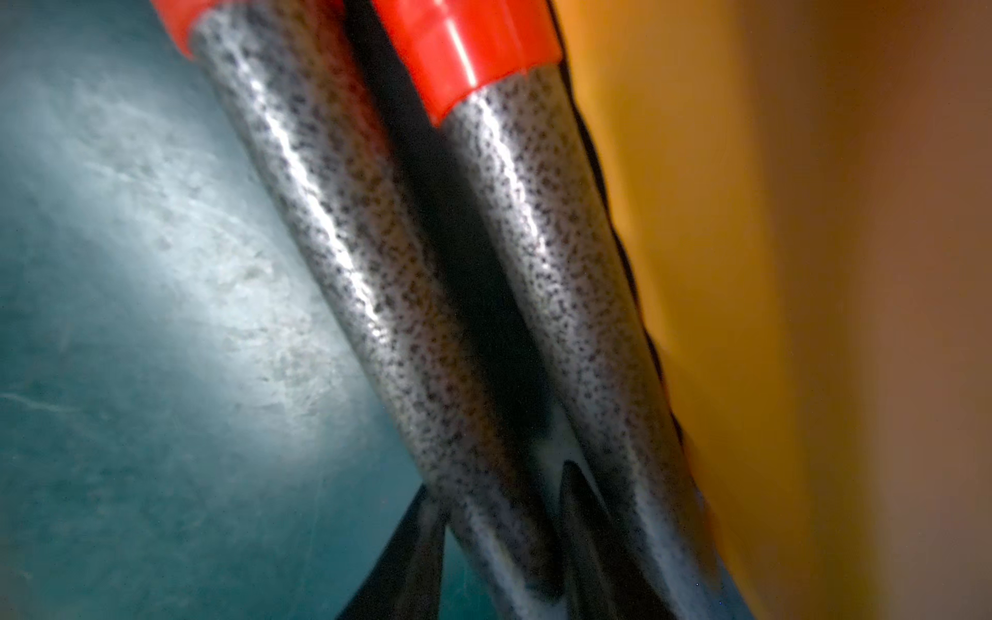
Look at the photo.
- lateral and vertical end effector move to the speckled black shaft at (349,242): left 1 inch, up 3 inches
